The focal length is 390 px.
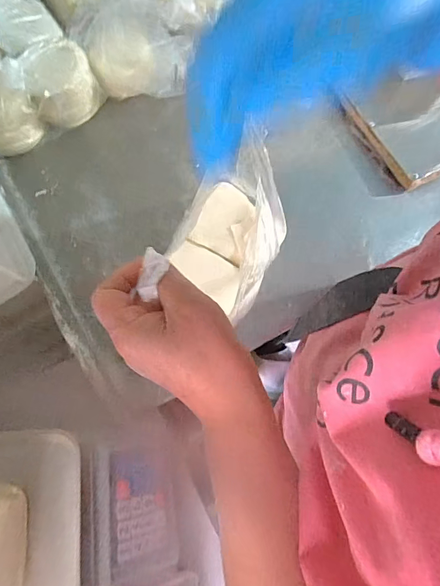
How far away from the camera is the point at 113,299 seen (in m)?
0.241

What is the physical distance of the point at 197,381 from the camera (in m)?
0.217

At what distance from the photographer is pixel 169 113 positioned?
0.571 m

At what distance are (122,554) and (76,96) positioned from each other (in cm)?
56.2

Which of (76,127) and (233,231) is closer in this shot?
(233,231)

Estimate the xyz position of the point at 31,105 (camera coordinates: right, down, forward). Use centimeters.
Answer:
(-25.3, -25.0, 50.1)

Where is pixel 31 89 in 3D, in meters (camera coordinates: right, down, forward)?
(-0.243, -0.262, 0.483)

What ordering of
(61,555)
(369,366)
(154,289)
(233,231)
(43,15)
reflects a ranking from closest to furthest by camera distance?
(369,366) → (154,289) → (61,555) → (233,231) → (43,15)

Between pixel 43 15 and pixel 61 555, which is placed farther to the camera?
pixel 43 15

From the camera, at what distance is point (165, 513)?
0.443 m

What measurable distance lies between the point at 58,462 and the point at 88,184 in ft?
1.220

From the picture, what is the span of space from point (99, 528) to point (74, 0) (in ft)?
2.367

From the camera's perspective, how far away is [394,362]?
0.576 feet

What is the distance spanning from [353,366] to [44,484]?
0.341 metres

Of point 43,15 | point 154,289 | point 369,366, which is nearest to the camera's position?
point 369,366

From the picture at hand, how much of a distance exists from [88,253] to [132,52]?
296 millimetres

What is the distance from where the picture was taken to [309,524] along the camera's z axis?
0.709 feet

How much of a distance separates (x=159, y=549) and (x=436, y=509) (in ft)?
1.224

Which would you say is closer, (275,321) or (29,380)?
(275,321)

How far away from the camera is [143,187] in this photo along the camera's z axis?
1.791 feet

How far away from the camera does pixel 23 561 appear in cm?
34.1

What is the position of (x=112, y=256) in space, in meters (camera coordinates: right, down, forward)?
(-0.150, -0.051, 0.526)

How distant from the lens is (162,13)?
1.847 feet
